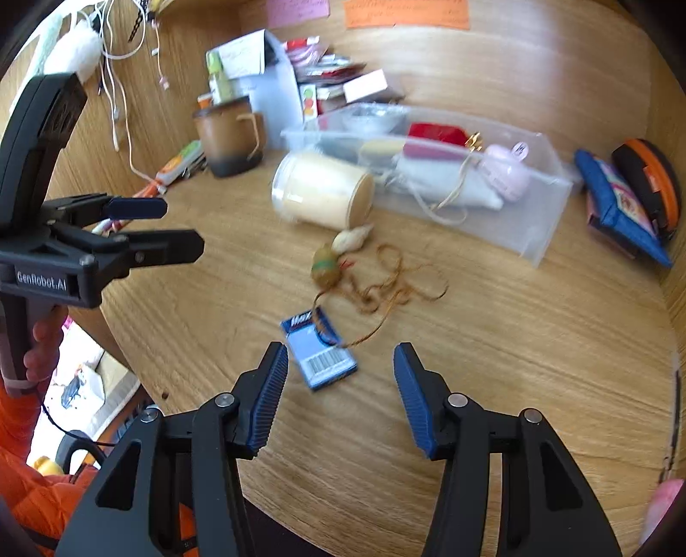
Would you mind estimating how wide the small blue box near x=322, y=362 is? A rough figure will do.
3 centimeters
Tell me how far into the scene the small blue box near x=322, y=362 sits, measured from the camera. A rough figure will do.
13 centimeters
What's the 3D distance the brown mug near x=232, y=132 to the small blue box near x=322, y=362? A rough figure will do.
33 centimeters
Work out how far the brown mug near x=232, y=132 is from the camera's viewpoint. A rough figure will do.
30 centimeters
